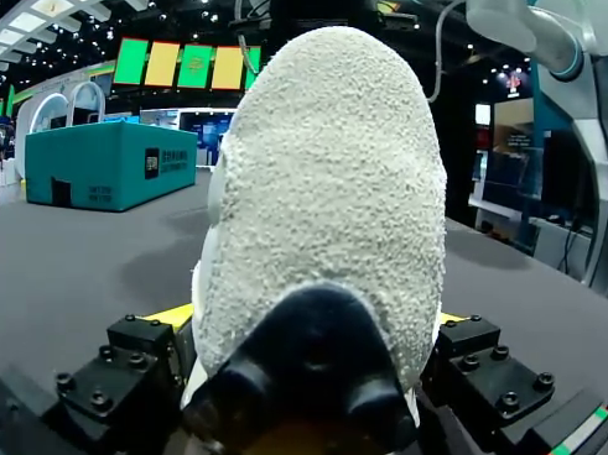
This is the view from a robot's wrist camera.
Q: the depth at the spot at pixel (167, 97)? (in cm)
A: 473.9 centimeters.
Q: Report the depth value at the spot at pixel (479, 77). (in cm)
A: 363.6 centimeters.
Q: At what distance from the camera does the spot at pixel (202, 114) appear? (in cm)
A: 503.3 centimeters.
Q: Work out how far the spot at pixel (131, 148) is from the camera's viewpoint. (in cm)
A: 33.8 centimeters.
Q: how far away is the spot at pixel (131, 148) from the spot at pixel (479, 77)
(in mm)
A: 5693 millimeters.
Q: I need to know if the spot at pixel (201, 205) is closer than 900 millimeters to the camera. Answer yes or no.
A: Yes.
